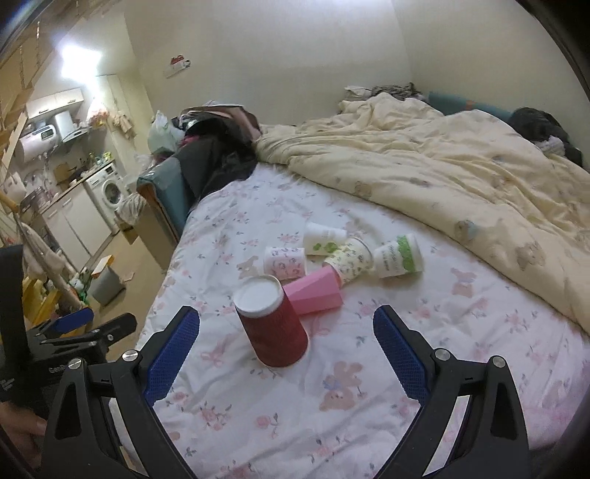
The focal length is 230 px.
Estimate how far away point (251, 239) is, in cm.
56.0
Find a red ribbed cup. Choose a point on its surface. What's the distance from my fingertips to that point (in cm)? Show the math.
Where the fingertips would meet: pixel (287, 307), depth ≈ 12.9 cm
Red ribbed cup: pixel (275, 331), depth ≈ 25.6 cm
Ahead = object depth − fingertip depth = 25.6 − 12.9 = 12.7 cm
Right of the fingertips ≈ -1.3 cm
Down from the fingertips ≈ 6.6 cm
Distance = √(ahead² + right² + down²) = √(12.7² + (-1.3)² + 6.6²) = 14.4 cm
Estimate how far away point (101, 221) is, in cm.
205.0
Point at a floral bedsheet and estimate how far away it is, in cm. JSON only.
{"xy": [236, 416], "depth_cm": 23.7}
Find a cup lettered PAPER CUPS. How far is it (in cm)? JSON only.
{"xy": [396, 258], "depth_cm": 33.4}
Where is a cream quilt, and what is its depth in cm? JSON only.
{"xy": [461, 173], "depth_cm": 45.6}
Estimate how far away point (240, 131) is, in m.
1.184
